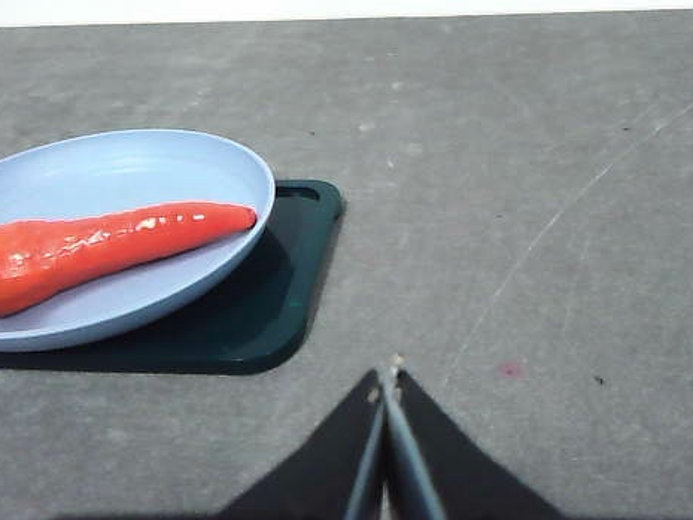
- real distance pixel x=517, y=43 to pixel x=292, y=300: 42.7 centimeters.
- camera depth of pixel x=517, y=43: 63.8 centimeters.
- depth of pixel x=292, y=300: 33.2 centimeters.
- pixel x=279, y=164 depth estimate: 47.1 centimeters.
- pixel x=52, y=422/pixel x=209, y=237 closer to camera: Pixel x=52, y=422.
- depth to pixel x=534, y=111: 51.0 centimeters.
